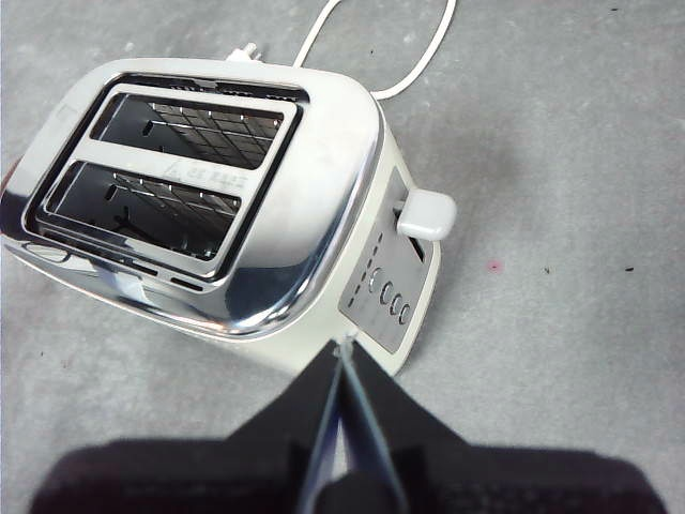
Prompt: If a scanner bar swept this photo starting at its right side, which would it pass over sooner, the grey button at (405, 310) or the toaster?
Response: the grey button

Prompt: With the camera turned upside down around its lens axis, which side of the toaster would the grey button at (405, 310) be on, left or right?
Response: left

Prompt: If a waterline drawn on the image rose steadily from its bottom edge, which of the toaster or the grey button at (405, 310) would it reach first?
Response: the grey button

